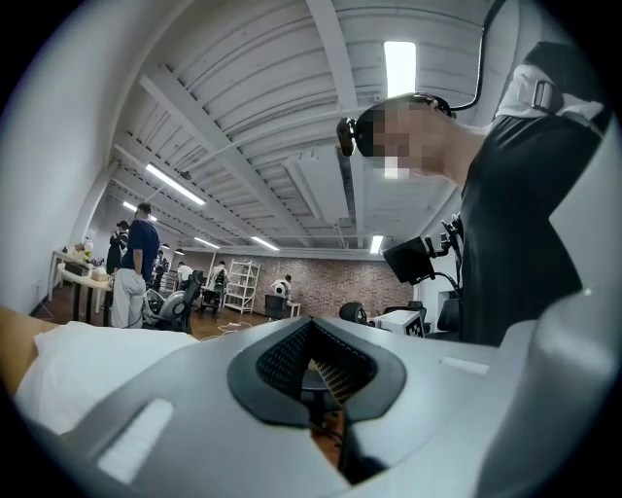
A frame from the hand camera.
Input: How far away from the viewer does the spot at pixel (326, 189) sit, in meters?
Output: It's roughly 2.103 m from the lens.
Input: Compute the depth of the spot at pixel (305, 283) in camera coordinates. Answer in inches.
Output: Close to 194.5 in.
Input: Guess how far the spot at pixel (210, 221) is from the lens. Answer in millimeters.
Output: About 4646 mm.
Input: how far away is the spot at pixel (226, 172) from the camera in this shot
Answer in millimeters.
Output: Looks like 2360 mm.
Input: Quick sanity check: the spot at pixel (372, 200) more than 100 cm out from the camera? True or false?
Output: True.
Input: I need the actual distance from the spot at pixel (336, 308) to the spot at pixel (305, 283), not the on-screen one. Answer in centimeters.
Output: approx 133.3 cm
